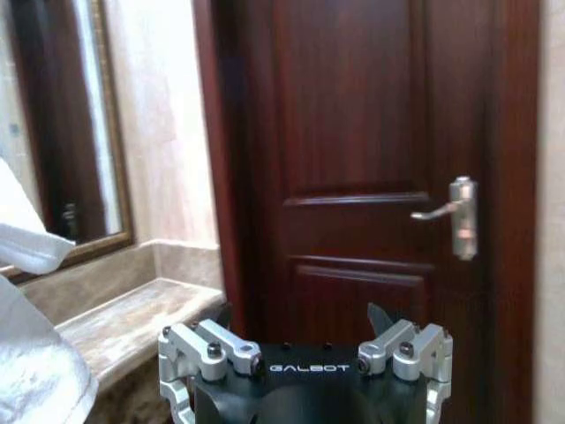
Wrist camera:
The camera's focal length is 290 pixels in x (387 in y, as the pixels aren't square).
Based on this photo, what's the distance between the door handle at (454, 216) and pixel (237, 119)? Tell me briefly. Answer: Straight line: 652 millimetres.
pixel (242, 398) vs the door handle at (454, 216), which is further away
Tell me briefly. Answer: The door handle at (454, 216), I'd say.
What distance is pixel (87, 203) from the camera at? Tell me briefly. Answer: Maybe 1653 millimetres.
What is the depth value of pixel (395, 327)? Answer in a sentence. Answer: The camera is 146 millimetres from pixel (395, 327).
